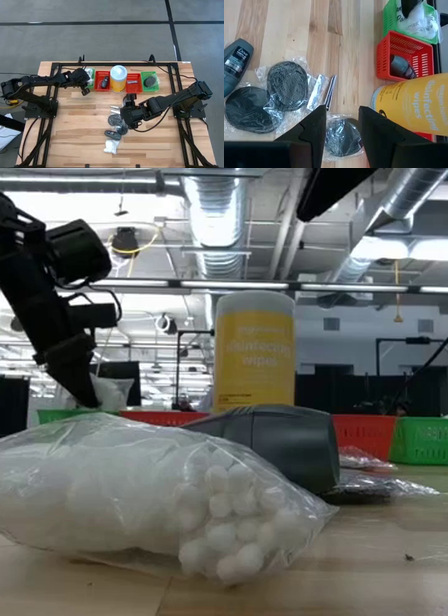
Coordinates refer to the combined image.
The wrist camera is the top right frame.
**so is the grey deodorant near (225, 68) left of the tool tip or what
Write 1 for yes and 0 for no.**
1

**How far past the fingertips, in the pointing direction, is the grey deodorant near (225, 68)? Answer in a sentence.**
The axial distance from the jaws to the grey deodorant near (225, 68) is 123 millimeters.

